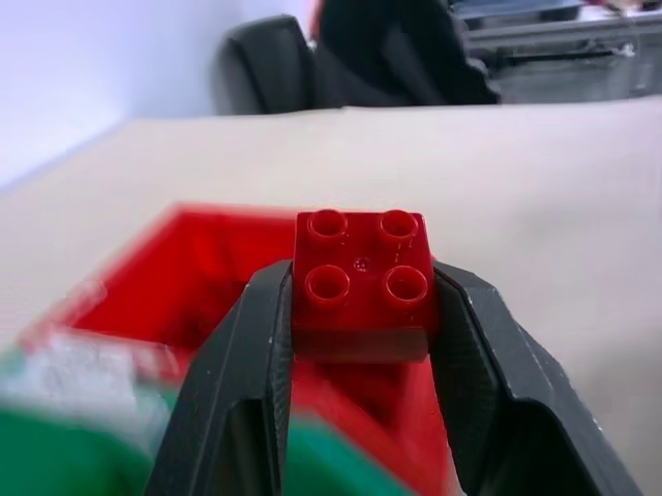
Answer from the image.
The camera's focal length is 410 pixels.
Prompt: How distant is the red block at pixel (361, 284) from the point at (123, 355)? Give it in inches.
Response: 4.9 in

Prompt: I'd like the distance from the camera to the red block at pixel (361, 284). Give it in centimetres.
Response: 9.1 cm

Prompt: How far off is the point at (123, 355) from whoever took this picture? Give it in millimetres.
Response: 166 mm

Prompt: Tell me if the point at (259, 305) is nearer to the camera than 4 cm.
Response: no

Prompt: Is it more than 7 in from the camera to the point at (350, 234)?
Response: no

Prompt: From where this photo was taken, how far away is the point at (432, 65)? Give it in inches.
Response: 33.2 in

